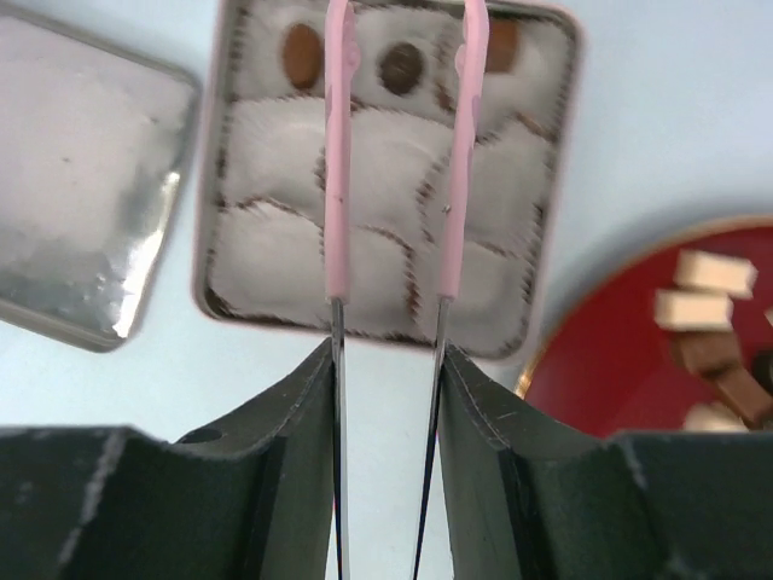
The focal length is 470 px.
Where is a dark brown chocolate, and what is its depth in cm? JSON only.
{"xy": [702, 353], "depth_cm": 27.4}
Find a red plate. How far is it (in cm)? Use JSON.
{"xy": [605, 377], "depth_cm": 29.4}
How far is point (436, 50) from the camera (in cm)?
25.9
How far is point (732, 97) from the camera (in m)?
0.28
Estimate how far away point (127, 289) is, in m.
0.30
